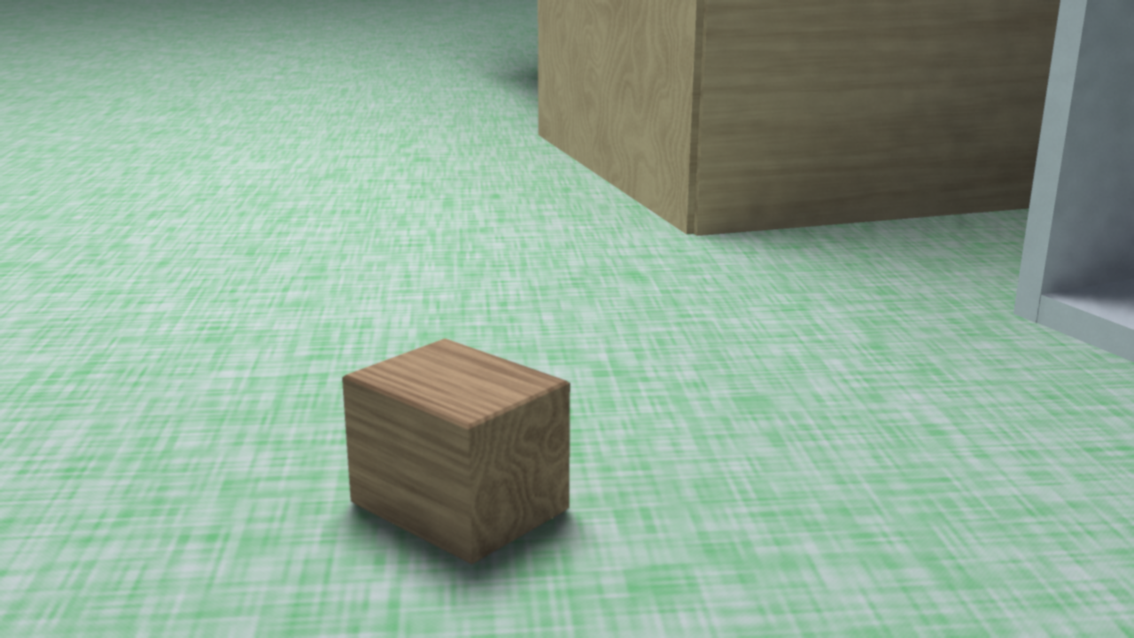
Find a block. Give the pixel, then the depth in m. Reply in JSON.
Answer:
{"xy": [458, 446], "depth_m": 0.244}

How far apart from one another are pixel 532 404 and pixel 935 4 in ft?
1.136

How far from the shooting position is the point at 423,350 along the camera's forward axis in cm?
28.2

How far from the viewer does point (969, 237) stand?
510 mm

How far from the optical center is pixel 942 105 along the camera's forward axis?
52.6 centimetres

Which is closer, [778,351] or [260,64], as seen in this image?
[778,351]

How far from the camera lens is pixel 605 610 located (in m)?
0.237

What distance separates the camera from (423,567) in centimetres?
25.2

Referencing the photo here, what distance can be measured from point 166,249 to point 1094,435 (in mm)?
370

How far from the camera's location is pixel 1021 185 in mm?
554

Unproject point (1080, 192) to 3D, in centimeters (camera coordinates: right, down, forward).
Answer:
(18.0, -4.4, 39.3)

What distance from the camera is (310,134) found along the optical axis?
0.735m

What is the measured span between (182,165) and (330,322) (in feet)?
0.960

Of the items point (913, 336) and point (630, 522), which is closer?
point (630, 522)

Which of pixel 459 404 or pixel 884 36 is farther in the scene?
pixel 884 36

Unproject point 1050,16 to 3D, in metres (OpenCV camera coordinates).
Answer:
(0.227, -0.142, 0.527)

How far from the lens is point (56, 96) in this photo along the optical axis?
87.7 centimetres

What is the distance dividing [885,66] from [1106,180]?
0.456 feet
